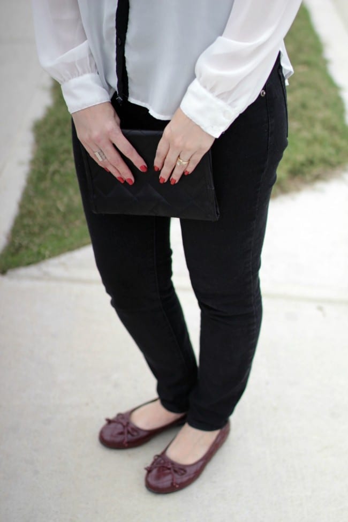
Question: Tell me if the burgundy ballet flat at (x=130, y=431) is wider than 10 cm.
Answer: No.

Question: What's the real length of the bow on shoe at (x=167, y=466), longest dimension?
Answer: 7 cm.

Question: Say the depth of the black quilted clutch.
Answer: 165 cm.

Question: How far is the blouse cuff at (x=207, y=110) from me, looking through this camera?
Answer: 151 cm.

